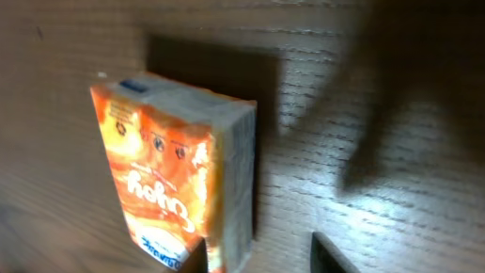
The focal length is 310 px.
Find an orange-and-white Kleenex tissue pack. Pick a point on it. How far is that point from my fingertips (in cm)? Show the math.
Where the fingertips would meet: at (252, 261), depth: about 9.5 cm
Orange-and-white Kleenex tissue pack: at (177, 128), depth: about 8.5 cm
Ahead = object depth - fingertip depth = 8.5 - 9.5 = -1.0 cm
Right of the fingertips: about -2.1 cm
Down from the fingertips: about -4.1 cm
Straight-line distance = sqrt(ahead^2 + right^2 + down^2) = sqrt((-1.0)^2 + (-2.1)^2 + (-4.1)^2) = 4.7 cm
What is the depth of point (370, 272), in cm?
11.4
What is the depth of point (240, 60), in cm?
9.8
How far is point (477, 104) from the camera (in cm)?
7.4
